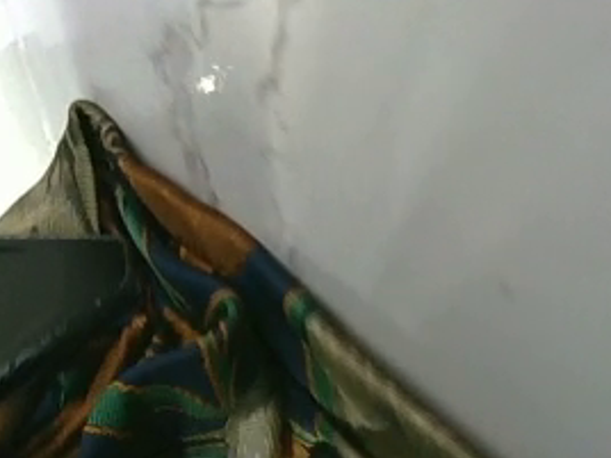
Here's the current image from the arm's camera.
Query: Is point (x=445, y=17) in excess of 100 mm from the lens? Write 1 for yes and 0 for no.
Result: 0
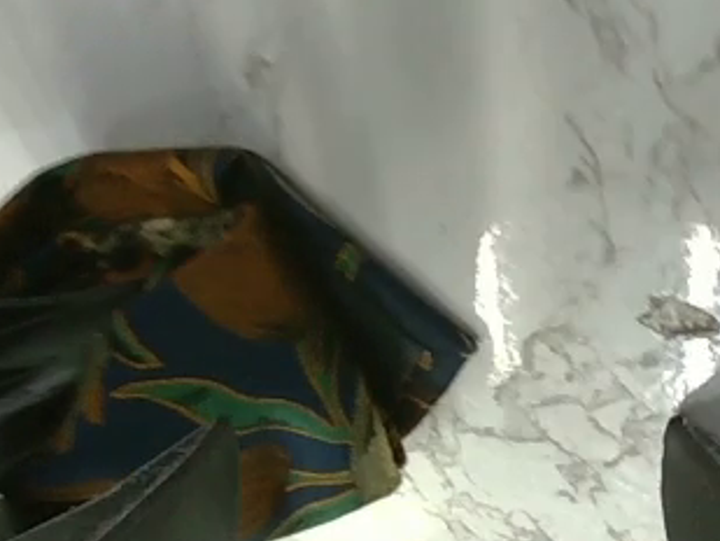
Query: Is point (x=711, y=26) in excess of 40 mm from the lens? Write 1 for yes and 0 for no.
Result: 1
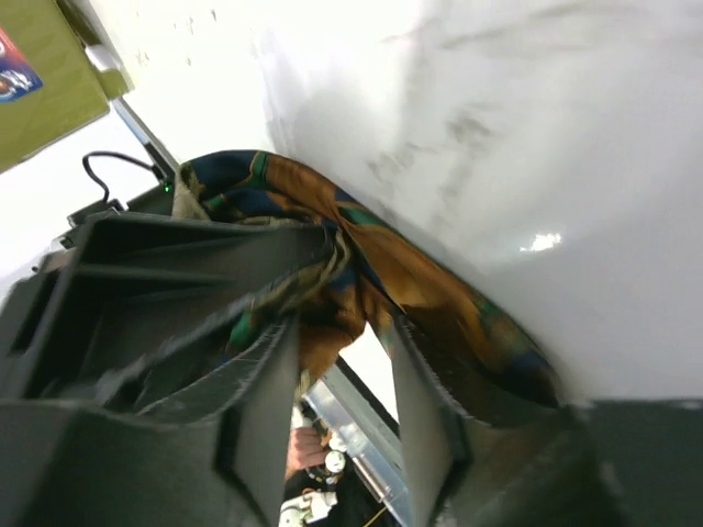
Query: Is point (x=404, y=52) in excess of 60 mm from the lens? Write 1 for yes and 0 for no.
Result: 1
